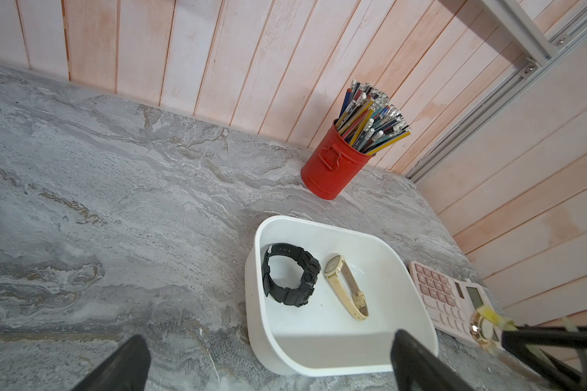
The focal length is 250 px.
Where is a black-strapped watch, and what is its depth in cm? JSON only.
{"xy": [294, 297], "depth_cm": 29.1}
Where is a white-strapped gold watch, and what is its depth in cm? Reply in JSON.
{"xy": [355, 304], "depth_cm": 34.9}
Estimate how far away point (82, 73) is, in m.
0.396
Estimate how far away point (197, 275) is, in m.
0.283
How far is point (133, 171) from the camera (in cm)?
32.8
